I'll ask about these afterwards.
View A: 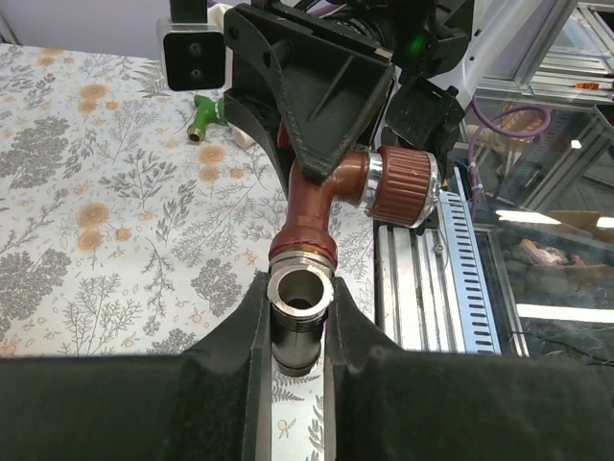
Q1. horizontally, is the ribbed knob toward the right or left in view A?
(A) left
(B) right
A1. B

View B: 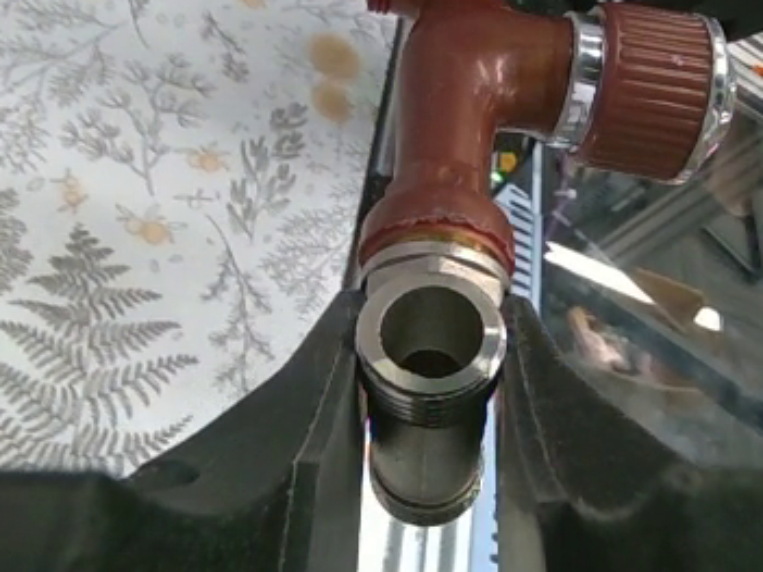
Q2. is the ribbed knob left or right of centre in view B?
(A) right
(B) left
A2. A

